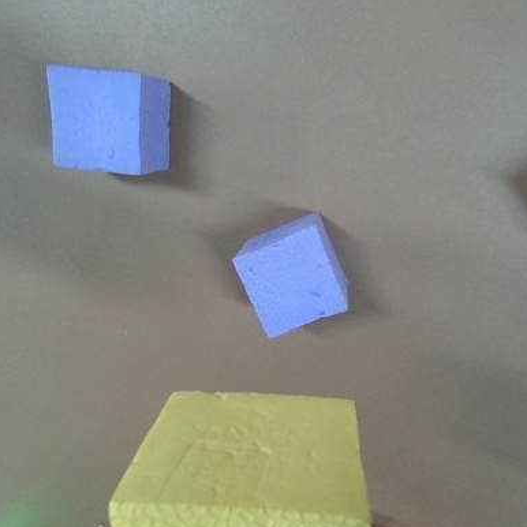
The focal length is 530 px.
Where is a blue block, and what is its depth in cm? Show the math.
Position in the image: (111, 114)
Opposite edges: (52, 119), (168, 122)
Size in pixels = √((168 − 52)² + (122 − 119)²) = 116 px
Physical size ≈ 7.5 cm
Depth = focal length × physical size ÷ size in pixels = 530 × 7.5 ÷ 116 = 34.3 cm
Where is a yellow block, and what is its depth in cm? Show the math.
Position in the image: (242, 512)
Opposite edges: (111, 522), (370, 522)
Size in pixels = 370 − 111 = 259 px
Physical size ≈ 5.7 cm
Depth = focal length × physical size ÷ size in pixels = 530 × 5.7 ÷ 259 = 11.7 cm
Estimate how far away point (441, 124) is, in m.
0.36
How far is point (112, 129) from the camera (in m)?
0.33
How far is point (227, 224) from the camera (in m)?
0.40
